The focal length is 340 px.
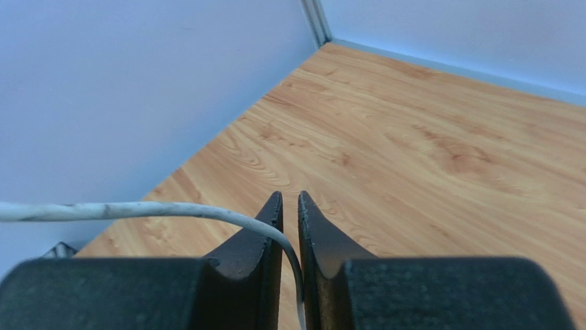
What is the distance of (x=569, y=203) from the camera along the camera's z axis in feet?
1.242

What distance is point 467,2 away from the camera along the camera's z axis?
0.506 m

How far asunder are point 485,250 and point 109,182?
64.2 centimetres

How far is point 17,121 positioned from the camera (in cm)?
53.8

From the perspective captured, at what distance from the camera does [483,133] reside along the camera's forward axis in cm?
48.0

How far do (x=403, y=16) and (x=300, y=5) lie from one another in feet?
0.821

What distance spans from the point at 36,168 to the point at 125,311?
69.6cm

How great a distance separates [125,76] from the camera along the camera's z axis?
60.6cm

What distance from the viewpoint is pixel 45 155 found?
0.581m

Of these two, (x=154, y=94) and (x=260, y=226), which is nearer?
(x=260, y=226)

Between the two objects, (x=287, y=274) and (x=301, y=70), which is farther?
(x=301, y=70)

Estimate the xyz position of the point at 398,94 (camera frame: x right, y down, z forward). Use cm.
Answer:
(18.5, -12.3, 59.5)

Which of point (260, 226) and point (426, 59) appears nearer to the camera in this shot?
point (260, 226)

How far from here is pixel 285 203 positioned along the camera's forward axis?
531 mm

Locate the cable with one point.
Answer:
(197,211)

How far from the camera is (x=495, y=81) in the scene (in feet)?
1.754

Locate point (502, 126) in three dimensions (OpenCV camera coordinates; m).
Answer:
(0.294, -0.054, 0.475)

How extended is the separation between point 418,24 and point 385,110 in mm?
175
